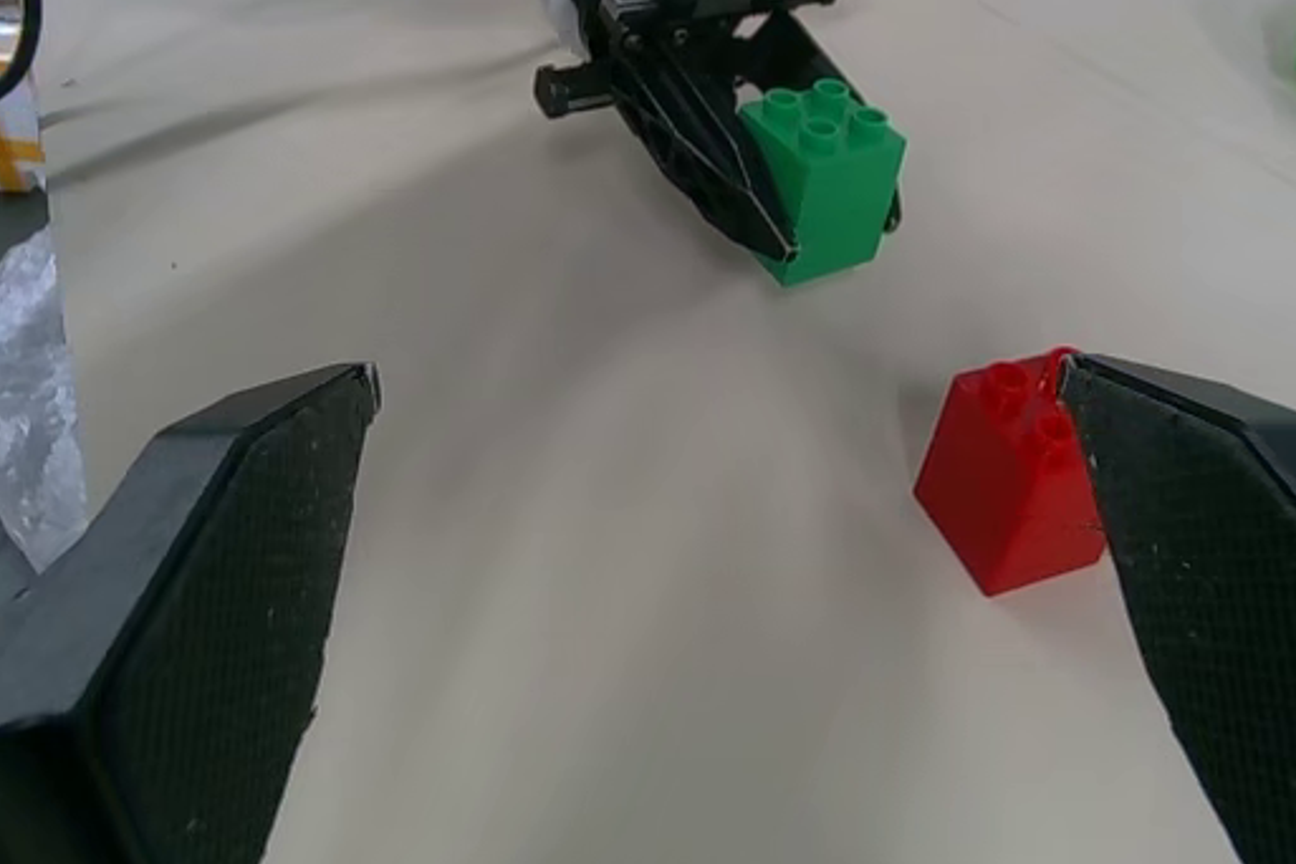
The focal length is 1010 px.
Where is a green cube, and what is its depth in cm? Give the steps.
Position in the image: (834, 155)
Opposite edges: (817, 84), (843, 270)
Apparent size = sqrt((843 - 817)^2 + (270 - 84)^2) = 188 px
Real size ≈ 5.1 cm
Depth = focal length * real size / apparent size = 1010 * 5.1 / 188 = 27.4 cm
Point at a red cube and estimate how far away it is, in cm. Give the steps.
Position in the image: (1004, 483)
Opposite edges: (983, 371), (1022, 584)
Apparent size = sqrt((1022 - 983)^2 + (584 - 371)^2) = 217 px
Real size ≈ 4.6 cm
Depth = focal length * real size / apparent size = 1010 * 4.6 / 217 = 21.4 cm
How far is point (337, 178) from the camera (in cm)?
31.2
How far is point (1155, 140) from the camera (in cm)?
37.7
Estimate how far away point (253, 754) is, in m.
0.070
